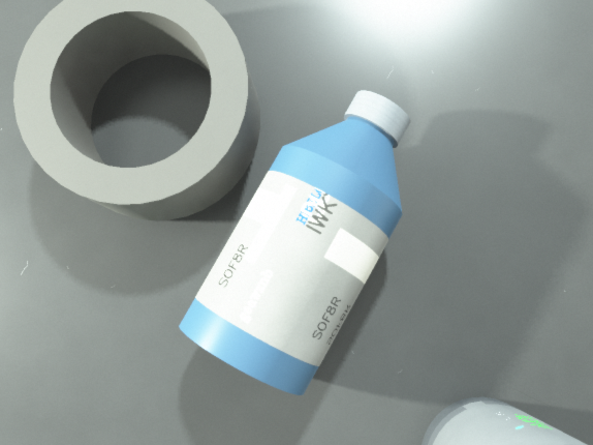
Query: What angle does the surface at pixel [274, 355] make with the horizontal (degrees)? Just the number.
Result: 25
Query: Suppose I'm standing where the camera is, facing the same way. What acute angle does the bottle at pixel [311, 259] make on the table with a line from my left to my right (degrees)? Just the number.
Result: 60
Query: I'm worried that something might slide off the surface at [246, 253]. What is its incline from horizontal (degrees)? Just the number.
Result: 34
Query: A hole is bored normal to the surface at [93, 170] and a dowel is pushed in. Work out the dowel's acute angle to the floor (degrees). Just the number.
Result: 90
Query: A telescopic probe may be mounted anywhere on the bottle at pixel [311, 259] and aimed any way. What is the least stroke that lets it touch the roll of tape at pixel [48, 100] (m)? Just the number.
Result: 0.02
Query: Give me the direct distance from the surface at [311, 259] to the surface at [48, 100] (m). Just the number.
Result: 0.15
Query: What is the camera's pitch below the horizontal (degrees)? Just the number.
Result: 81
